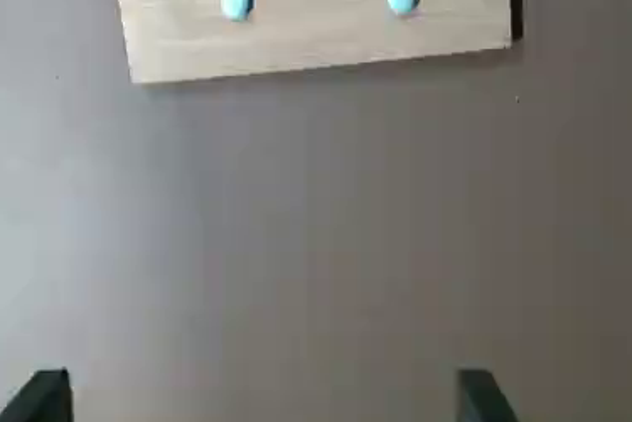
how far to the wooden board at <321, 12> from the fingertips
0.436 metres.
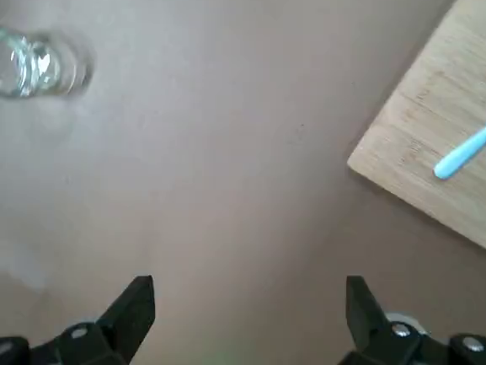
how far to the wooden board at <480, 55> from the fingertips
0.369 metres.
